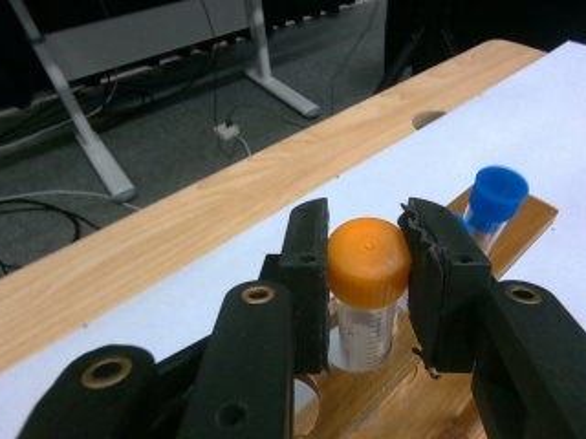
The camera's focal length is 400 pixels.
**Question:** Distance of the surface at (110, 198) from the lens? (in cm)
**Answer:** Approximately 131.8 cm.

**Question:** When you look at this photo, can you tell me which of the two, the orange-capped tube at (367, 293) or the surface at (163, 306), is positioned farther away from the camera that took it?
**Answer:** The surface at (163, 306), I'd say.

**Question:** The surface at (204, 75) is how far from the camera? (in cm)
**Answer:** It's roughly 190.4 cm from the lens.

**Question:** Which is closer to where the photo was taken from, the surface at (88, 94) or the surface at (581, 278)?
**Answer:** Going with the surface at (581, 278).

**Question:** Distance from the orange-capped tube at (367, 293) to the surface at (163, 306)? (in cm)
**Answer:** That's roughly 19.1 cm.

